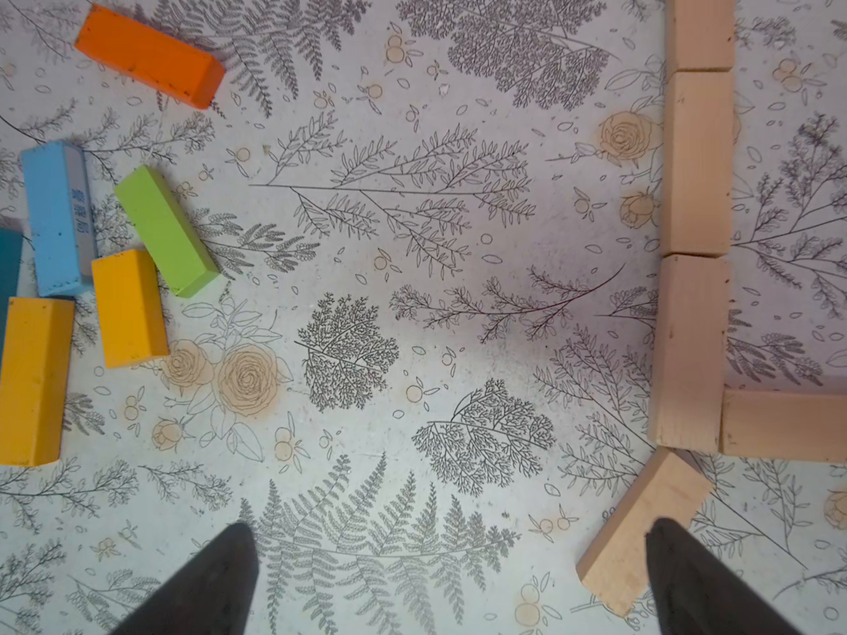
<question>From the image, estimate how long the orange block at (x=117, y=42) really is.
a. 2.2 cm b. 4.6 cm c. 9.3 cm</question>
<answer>c. 9.3 cm</answer>
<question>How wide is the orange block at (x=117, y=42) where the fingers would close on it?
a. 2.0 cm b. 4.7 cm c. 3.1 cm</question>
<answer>c. 3.1 cm</answer>
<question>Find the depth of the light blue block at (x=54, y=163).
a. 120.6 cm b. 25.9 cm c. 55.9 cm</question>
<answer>b. 25.9 cm</answer>
